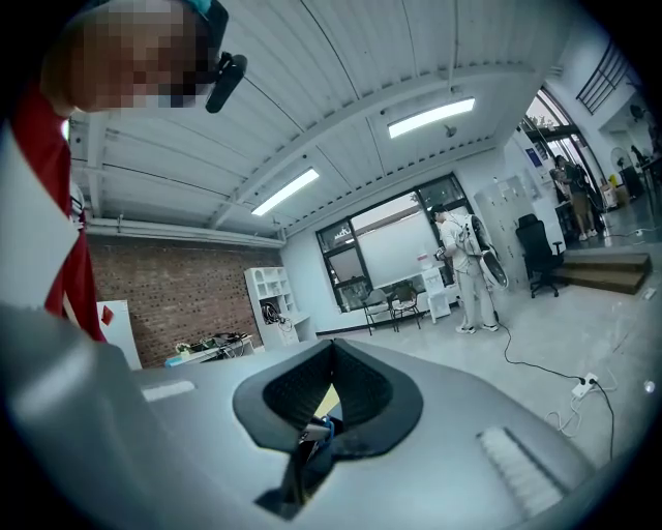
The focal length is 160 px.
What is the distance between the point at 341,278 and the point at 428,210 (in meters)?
2.47

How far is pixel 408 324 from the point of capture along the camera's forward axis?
2557mm

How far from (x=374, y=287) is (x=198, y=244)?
3.65 meters

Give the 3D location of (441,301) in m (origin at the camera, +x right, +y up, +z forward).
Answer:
(1.822, -0.633, 2.288)

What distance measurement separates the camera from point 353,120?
1.29 m

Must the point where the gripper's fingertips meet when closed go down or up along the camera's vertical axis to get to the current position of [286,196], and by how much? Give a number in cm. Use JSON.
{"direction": "up", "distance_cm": 100.4}

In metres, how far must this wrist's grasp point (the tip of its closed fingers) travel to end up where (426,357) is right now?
1.99

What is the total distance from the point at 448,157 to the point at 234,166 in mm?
3644

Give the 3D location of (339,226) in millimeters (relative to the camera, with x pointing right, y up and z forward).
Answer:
(181, 916, 3734)

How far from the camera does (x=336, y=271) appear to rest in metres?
3.84

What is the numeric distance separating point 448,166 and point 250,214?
4097 millimetres

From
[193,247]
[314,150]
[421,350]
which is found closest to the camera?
[421,350]

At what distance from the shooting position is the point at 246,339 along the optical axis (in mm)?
2029

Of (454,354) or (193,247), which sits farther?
(193,247)

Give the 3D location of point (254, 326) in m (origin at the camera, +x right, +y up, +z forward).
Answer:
(-1.548, -1.254, 2.839)

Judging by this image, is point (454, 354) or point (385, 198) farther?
point (385, 198)

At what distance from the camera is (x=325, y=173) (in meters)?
2.36

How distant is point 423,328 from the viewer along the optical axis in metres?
2.15

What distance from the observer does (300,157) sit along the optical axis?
73.76 inches

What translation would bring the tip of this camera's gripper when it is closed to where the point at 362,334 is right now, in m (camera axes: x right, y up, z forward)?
(0.594, -1.326, 2.765)

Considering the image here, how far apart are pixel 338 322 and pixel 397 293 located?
5.083ft

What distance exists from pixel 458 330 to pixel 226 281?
3.83 m

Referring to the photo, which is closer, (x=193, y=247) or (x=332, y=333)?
(x=193, y=247)

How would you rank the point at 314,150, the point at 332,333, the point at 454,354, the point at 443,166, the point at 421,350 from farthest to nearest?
the point at 332,333 > the point at 443,166 > the point at 314,150 > the point at 421,350 > the point at 454,354

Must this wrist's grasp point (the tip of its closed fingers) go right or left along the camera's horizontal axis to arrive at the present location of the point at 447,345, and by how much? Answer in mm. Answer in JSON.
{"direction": "right", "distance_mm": 1361}

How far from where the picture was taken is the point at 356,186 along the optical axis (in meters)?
3.02

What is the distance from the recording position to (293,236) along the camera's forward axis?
407.2 cm
